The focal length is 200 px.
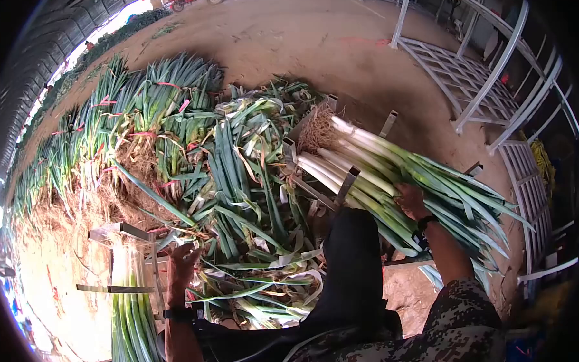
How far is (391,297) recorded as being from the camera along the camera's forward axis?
69.2 cm

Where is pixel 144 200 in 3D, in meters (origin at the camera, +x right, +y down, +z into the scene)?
(-0.776, 0.100, 0.851)

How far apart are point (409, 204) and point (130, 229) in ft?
3.436

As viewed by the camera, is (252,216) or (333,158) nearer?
(333,158)

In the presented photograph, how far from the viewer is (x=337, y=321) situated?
0.373 meters

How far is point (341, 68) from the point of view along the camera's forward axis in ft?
4.563

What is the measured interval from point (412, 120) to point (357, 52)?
3.070ft

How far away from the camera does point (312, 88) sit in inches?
46.64

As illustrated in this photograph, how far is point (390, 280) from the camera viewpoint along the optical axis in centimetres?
72.9

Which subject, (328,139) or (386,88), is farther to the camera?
(386,88)

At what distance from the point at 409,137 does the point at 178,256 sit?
1314mm

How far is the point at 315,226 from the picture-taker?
2.628 ft

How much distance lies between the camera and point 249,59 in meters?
1.482

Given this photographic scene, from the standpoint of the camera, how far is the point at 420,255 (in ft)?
1.723

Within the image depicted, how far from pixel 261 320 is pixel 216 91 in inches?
54.03

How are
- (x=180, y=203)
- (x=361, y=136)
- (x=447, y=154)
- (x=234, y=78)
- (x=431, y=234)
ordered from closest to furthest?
(x=431, y=234) → (x=361, y=136) → (x=180, y=203) → (x=447, y=154) → (x=234, y=78)

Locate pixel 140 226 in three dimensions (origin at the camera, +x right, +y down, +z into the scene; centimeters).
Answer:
(-85.6, 25.9, 87.4)

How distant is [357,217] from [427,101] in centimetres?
161.1

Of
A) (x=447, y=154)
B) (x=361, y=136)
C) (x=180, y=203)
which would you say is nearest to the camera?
(x=361, y=136)

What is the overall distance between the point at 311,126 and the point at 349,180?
11.56 inches

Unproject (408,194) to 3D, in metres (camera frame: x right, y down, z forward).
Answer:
(0.352, 0.038, 0.507)

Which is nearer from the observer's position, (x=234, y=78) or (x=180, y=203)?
(x=180, y=203)

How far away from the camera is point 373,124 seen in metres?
1.104
